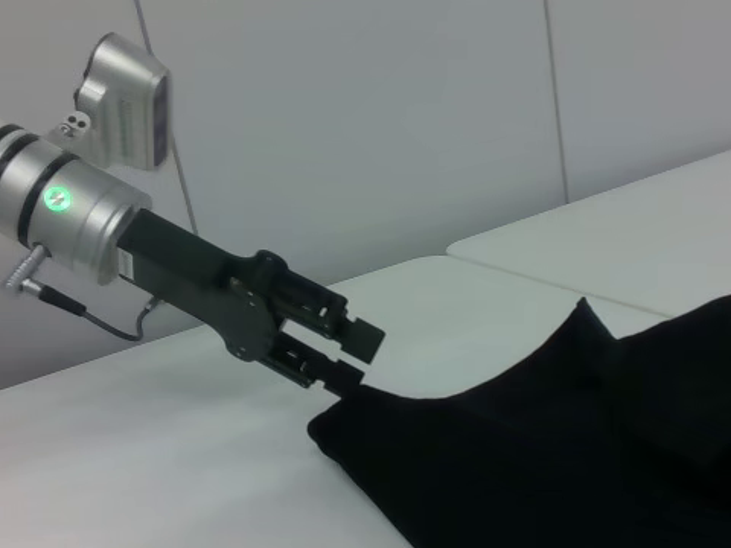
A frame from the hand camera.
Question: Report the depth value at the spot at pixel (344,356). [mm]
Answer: 664

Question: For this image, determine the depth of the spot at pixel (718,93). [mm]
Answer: 1041

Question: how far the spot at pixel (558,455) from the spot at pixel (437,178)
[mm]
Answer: 484

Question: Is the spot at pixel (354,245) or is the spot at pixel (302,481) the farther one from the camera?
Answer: spot at pixel (354,245)

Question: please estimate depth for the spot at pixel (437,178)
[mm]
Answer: 919

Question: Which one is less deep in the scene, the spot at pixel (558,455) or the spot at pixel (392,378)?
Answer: spot at pixel (558,455)

